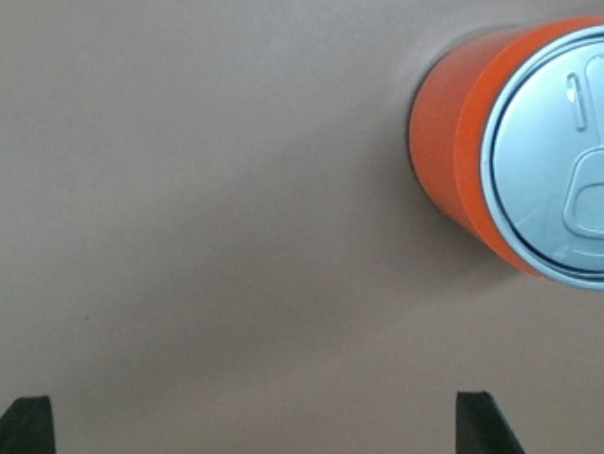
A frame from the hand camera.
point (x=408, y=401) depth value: 673 mm
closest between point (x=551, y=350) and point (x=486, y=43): point (x=486, y=43)
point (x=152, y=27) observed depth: 587 mm
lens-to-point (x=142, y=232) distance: 631 mm
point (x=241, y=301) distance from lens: 648 mm
